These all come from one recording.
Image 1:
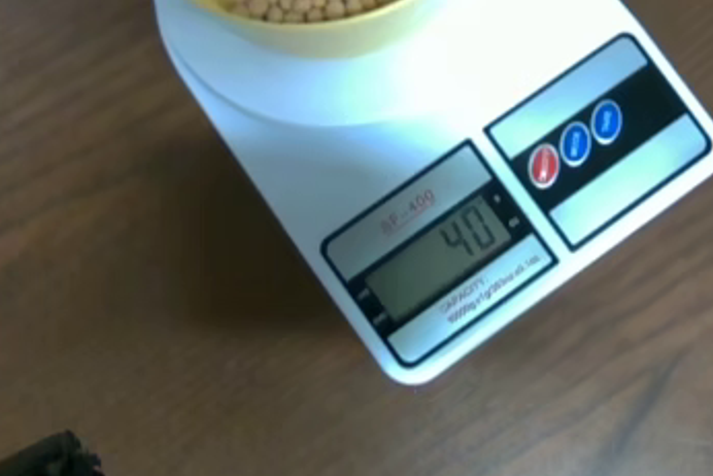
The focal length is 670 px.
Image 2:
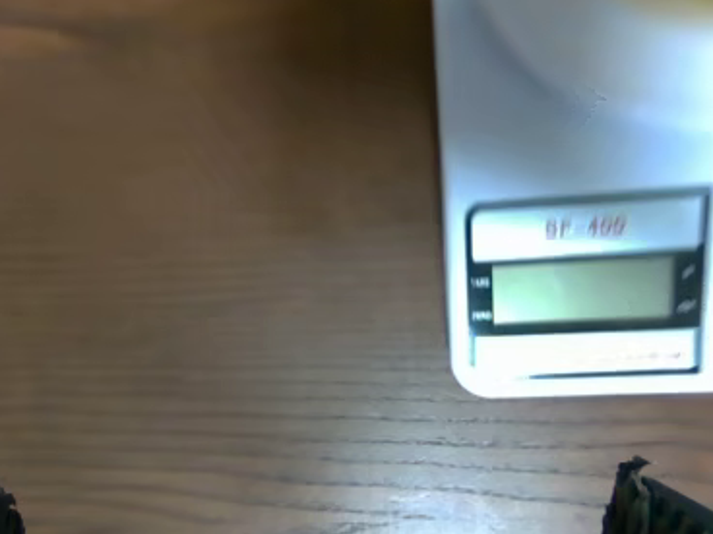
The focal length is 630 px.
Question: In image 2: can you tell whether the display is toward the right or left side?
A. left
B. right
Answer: B.

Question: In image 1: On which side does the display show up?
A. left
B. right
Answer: B.

